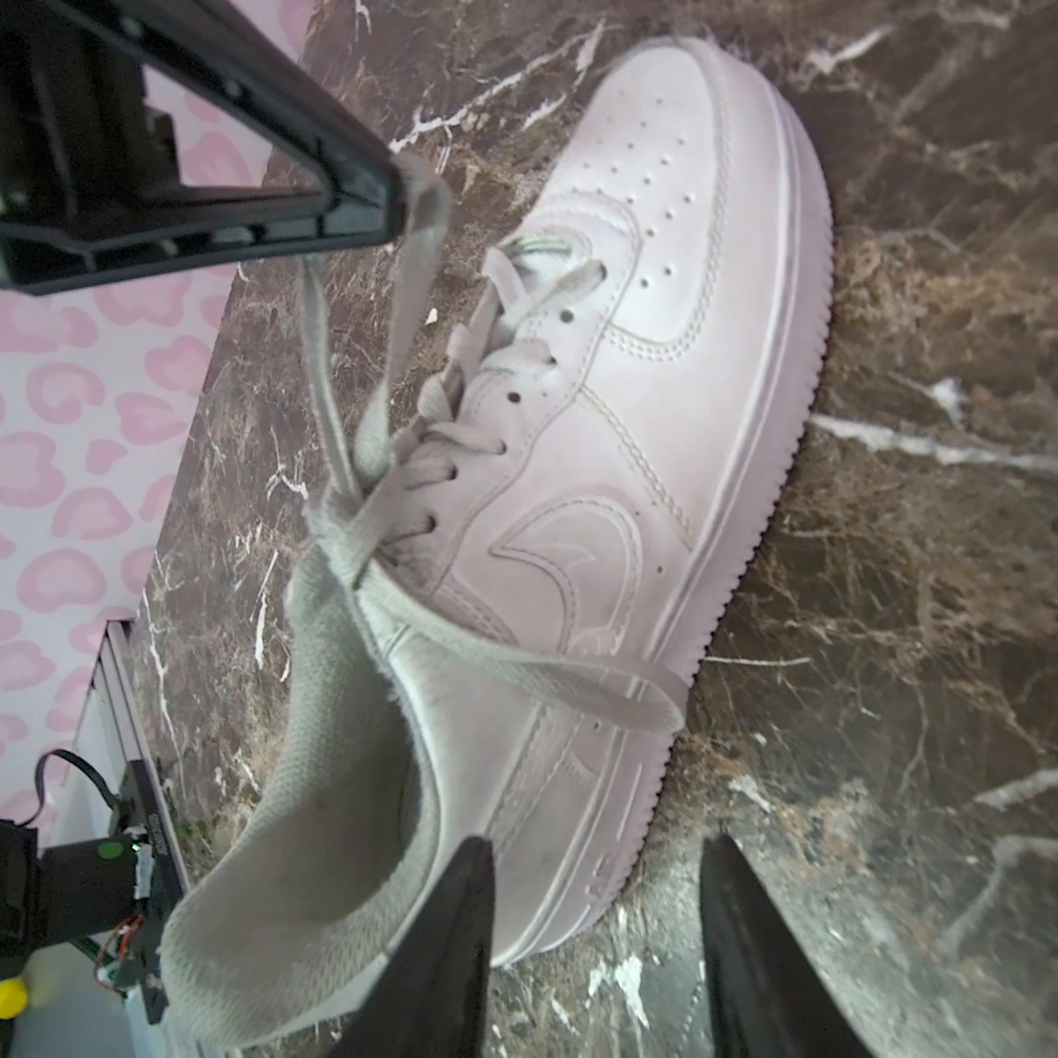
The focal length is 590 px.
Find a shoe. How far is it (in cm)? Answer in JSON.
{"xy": [523, 563], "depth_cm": 14.5}
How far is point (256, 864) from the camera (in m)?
0.160
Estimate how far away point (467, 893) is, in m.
0.079
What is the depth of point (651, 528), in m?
0.157
